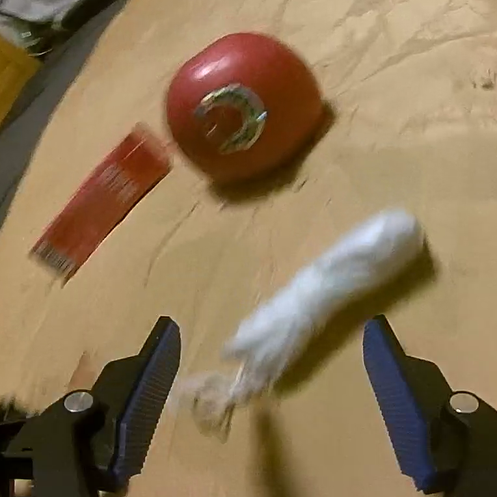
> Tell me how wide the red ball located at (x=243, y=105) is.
3.0 inches
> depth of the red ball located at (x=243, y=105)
7.2 inches
